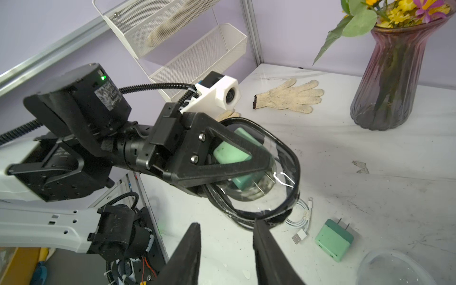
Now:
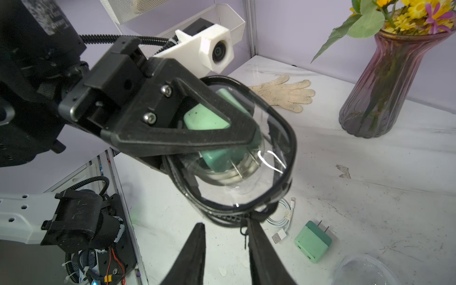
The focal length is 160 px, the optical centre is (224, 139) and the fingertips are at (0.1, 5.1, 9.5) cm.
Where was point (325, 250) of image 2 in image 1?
[347, 248]
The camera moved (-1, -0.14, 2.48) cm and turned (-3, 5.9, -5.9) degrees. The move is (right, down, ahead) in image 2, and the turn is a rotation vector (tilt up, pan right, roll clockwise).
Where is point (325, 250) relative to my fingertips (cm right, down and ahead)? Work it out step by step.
Same point in image 1: (347, 248)
Lens distortion: small, but non-square pixels can throw off triangulation
Estimated depth ≈ 25.5 cm
Right of the camera ≈ 16.0 cm
Down from the camera ≈ 16.6 cm
Offset = (right, down, depth) - fingertips = (16.0, 16.6, 25.5) - (0.1, 5.1, 9.5) = (15.9, 11.5, 16.0) cm
Would closing now pinch that exact spot? no
